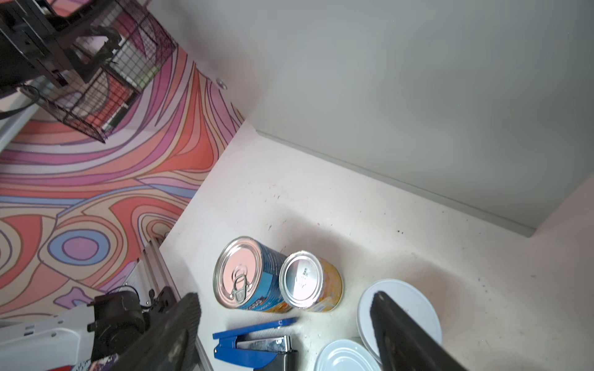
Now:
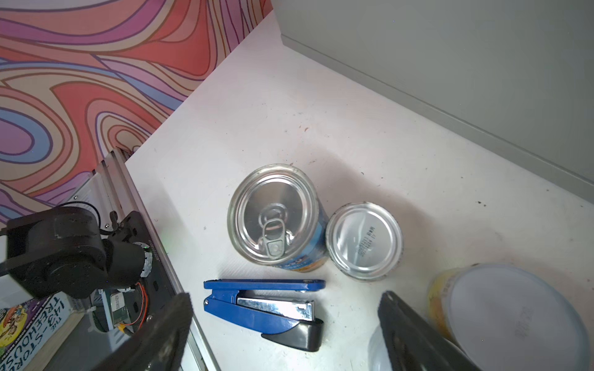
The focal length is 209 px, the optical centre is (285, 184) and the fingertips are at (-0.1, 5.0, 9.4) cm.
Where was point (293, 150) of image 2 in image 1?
[270, 214]
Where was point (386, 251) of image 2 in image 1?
[315, 283]
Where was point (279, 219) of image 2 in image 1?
[242, 275]
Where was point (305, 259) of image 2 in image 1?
[266, 300]
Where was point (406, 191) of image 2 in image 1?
[349, 232]
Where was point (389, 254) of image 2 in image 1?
[316, 285]
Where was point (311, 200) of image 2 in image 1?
[259, 258]
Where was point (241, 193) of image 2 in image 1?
[220, 261]
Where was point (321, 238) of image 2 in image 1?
[274, 283]
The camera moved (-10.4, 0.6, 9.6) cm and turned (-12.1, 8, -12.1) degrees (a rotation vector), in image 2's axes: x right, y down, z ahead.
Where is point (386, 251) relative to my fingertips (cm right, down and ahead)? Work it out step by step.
Match in image 1: (315, 283)
Lens distortion: small
Corrected for the turn = (315, 283) rotated by (12.1, -8, 12.1) degrees = (269, 234)
Parallax in x = 269 − 386 = -117 px
Pixels from centre = 269 − 285 = -16 px
Depth = (focal length × move right − pixels from centre × move ahead) ÷ parallax = (209 × (-10.4) − (-16) × 9.6) ÷ (-117) = (-2173.6 − (-153.6)) ÷ (-117) = -2020 ÷ (-117) = 17.3 cm
Right of the camera ≈ 8.5 cm
Down from the camera ≈ 5.2 cm
From the fingertips = (right, down, depth) − fingertips = (8.5, 5.2, 17.3) − (-0.1, 5.0, 9.4) = (8.6, 0.2, 7.9) cm
Between the fingers? no
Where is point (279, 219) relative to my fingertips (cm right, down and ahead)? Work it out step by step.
Match in image 1: (242, 275)
Lens distortion: small
Corrected for the turn = (242, 275) rotated by (12.1, -8, 12.1) degrees = (201, 216)
Parallax in x = 201 − 279 = -78 px
Pixels from centre = 201 − 285 = -84 px
Depth = (focal length × move right − pixels from centre × move ahead) ÷ parallax = (209 × (-10.4) − (-84) × 9.6) ÷ (-78) = (-2173.6 − (-806.4)) ÷ (-78) = -1367.2 ÷ (-78) = 17.5 cm
Right of the camera ≈ -0.5 cm
Down from the camera ≈ 2.7 cm
From the fingertips = (right, down, depth) − fingertips = (-0.5, 2.7, 17.5) − (-0.1, 5.0, 9.4) = (-0.4, -2.3, 8.1) cm
Between the fingers? no
